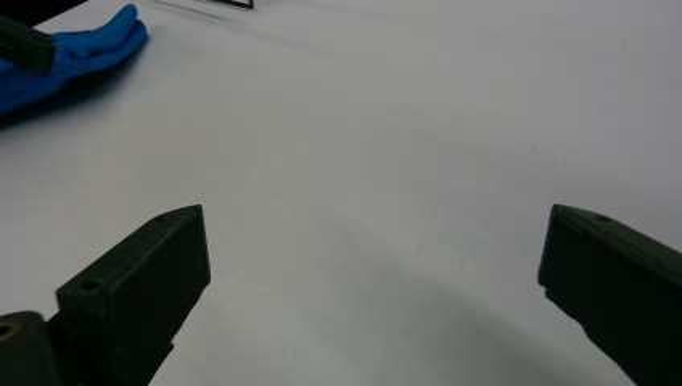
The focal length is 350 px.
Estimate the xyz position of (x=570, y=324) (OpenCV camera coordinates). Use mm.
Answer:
(82, 47, 123)

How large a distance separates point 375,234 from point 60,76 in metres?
0.34

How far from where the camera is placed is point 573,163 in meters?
0.17

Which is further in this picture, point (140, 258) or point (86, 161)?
point (86, 161)

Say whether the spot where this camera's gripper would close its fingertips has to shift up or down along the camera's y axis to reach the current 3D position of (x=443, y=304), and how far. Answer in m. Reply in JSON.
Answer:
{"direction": "down", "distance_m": 0.037}

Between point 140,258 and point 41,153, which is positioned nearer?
point 140,258

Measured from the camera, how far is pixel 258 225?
0.591 feet

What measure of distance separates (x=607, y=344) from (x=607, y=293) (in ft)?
0.04

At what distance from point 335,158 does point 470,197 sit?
7.6 cm

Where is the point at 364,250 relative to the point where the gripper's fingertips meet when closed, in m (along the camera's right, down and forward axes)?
(0.002, 0.019, 0.046)

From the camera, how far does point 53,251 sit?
20.0 centimetres

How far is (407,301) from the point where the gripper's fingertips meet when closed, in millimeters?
49

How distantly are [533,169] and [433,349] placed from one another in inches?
3.88

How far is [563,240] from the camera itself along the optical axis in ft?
0.27

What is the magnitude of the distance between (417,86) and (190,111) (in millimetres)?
167

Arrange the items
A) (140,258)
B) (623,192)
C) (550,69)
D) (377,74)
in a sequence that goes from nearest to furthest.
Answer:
(140,258)
(623,192)
(550,69)
(377,74)

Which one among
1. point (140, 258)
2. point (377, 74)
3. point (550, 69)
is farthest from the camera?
point (377, 74)

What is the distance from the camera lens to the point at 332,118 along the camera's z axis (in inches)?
8.76

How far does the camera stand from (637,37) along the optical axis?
0.692 ft

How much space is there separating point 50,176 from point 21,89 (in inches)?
4.57

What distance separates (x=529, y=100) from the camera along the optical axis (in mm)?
197

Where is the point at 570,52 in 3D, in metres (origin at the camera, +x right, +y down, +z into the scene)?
(0.143, -0.087, 0.215)

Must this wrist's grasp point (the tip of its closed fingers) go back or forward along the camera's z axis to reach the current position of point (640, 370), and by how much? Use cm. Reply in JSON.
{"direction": "back", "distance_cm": 4.5}

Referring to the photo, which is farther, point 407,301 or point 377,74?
point 377,74

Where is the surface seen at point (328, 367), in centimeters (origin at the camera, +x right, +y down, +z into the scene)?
(-0.4, 6.5, 13.0)

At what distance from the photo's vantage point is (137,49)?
357 millimetres

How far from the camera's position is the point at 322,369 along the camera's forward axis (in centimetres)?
13.1
